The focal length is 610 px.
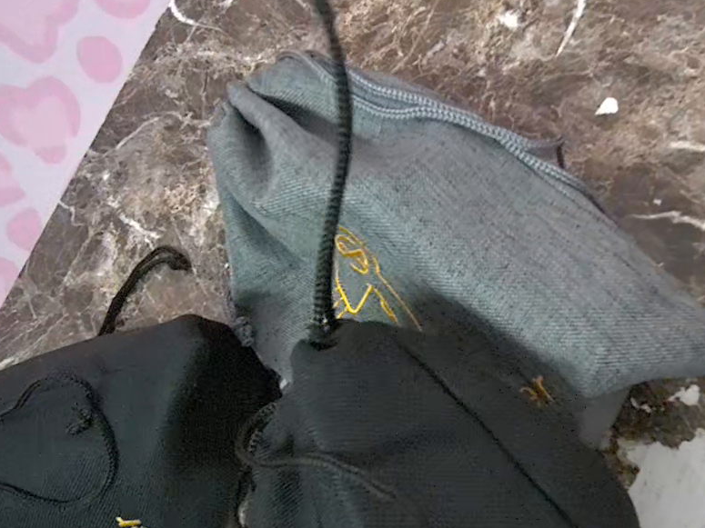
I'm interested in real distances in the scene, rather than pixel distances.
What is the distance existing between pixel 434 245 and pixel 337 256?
0.190 ft

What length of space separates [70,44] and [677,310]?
0.53 metres

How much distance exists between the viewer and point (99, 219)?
1.582 ft

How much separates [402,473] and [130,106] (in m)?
0.42

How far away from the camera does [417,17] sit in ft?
1.25

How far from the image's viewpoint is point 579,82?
305mm

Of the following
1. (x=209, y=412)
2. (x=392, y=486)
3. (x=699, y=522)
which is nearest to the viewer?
(x=392, y=486)

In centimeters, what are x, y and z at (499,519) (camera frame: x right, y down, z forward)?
(3.8, 6.2, 14.8)

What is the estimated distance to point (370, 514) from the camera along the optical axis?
148 mm

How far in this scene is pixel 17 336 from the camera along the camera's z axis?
1.599 ft

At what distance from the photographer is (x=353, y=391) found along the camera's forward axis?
0.541 ft

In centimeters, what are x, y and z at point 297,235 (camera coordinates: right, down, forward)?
(-2.0, -0.9, 26.9)

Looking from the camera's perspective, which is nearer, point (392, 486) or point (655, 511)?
point (392, 486)

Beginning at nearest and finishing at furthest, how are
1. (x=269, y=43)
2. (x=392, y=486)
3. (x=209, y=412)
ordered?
(x=392, y=486), (x=209, y=412), (x=269, y=43)

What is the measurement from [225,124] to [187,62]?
22.5 centimetres

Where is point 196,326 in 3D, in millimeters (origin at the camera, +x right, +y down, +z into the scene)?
(-62, 26, 274)

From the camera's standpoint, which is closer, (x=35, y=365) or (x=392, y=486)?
(x=392, y=486)

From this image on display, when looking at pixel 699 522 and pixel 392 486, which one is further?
pixel 699 522

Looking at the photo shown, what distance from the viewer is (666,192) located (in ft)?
0.85

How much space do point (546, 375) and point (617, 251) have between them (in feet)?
0.15

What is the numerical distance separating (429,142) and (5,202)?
0.46m

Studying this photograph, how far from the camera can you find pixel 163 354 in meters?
0.27

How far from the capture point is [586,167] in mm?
286
